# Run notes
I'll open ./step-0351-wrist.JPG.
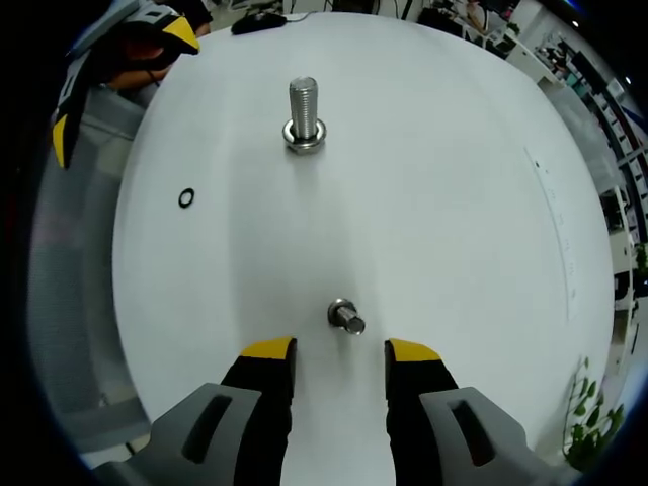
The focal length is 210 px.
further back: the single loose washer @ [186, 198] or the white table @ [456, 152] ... The white table.
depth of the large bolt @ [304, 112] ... 12.8 cm.
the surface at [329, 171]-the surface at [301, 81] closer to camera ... The surface at [301, 81].
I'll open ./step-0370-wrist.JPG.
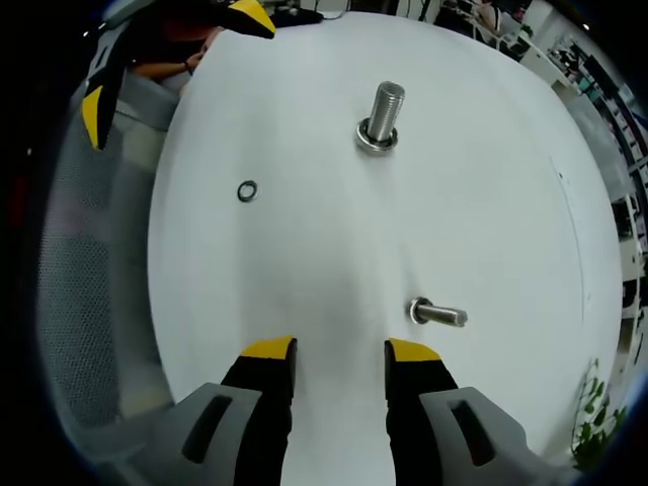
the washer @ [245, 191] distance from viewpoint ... 16.2 cm.
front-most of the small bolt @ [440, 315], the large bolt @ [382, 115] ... The small bolt.
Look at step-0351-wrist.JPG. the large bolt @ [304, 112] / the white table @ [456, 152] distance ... 16.0 cm.
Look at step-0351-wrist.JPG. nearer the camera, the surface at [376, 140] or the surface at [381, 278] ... The surface at [381, 278].
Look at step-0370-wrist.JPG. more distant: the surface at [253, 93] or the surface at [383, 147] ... The surface at [253, 93].
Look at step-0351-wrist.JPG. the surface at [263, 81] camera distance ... 18.8 cm.
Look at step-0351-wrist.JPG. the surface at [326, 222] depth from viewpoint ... 15.7 cm.
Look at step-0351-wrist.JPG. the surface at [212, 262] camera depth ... 14.5 cm.
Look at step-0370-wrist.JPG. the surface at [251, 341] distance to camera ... 14.0 cm.
